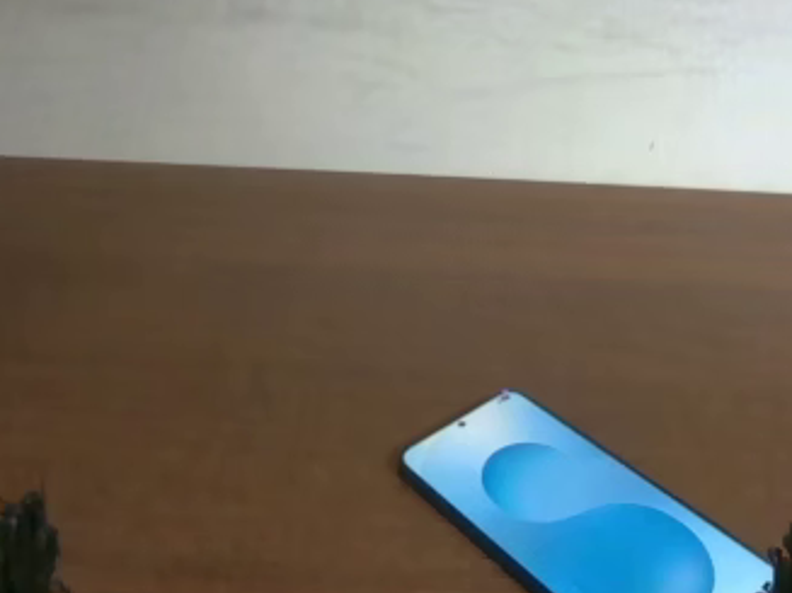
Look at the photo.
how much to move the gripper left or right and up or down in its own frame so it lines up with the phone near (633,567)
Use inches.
right by 3.0 inches, down by 6.1 inches

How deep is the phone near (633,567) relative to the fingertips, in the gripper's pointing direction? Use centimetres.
approximately 14.7 centimetres

